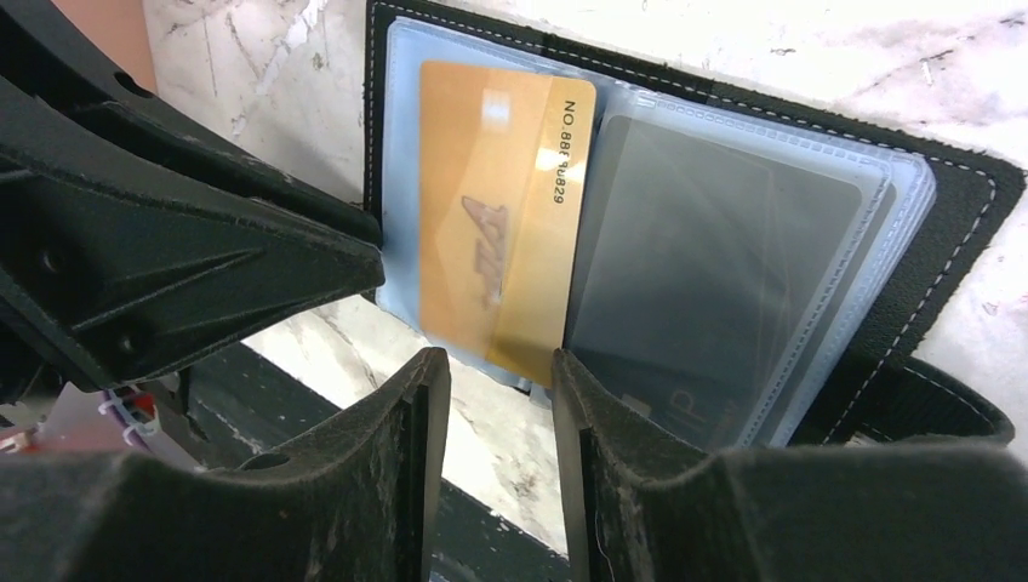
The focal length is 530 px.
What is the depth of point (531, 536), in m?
0.200
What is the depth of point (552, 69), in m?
0.125
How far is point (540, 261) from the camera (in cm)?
14.2
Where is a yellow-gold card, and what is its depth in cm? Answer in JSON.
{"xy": [504, 127], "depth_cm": 13.5}
